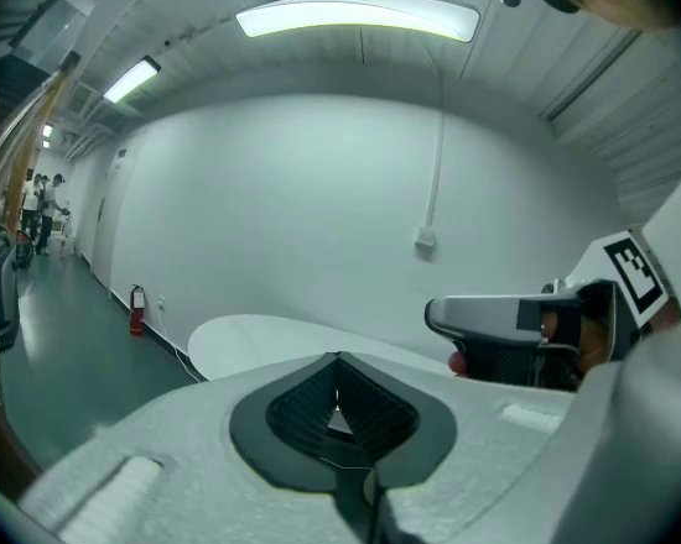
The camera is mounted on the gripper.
(1) Can you tell how far the spot at pixel 477,231 is from the camera in millimetres?
Solution: 845
(2) Find the distance between the spot at pixel 203,203 and the camera. Measure in millimetres.
Solution: 1038
(3) What distance separates the spot at pixel 291,263 from the camera in millimetres?
Solution: 967
(4) Quick one: depth of the spot at pixel 197,158 in millimetres?
Solution: 1051
(5) At what distance from the camera does the spot at pixel 306,176 appear in millimetres?
Solution: 935
(6) What depth does the camera see the spot at pixel 353,265 at in millimetres?
Solution: 927
(7) How far does the spot at pixel 277,277 lie from the point of view of this shot in millimetres?
Solution: 981
